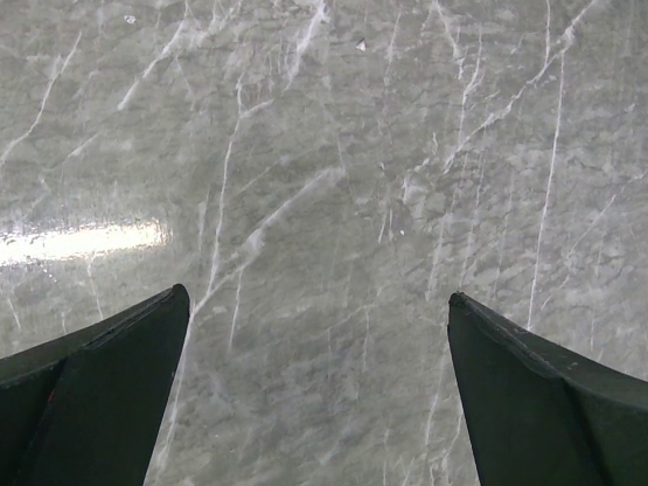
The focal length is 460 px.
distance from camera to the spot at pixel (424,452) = 364 mm
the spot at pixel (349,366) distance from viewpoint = 352 mm
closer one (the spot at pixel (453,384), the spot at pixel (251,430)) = The spot at pixel (251,430)
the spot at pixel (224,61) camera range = 344 mm
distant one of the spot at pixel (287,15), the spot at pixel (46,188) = The spot at pixel (287,15)
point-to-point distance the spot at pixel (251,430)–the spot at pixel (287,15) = 317 mm
